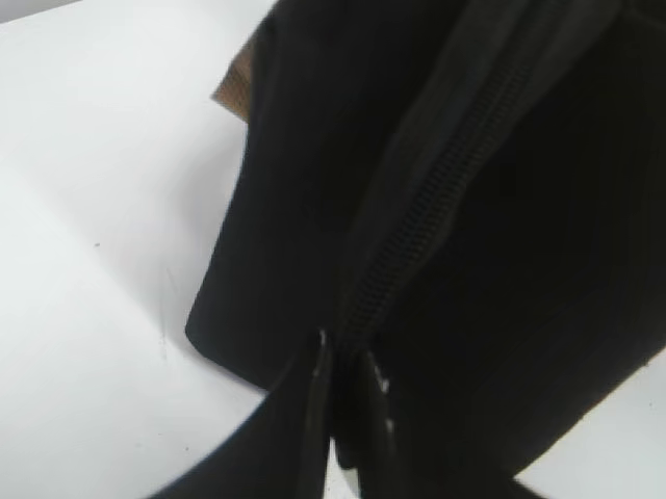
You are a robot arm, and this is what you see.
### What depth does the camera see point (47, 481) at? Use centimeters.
14.8 cm.

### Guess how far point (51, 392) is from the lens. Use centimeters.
16.1 cm.

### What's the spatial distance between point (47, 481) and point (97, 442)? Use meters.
0.016 m.

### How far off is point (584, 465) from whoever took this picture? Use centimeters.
19.4 cm.

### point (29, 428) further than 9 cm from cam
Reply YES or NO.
YES.

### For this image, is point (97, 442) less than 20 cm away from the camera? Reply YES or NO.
YES.

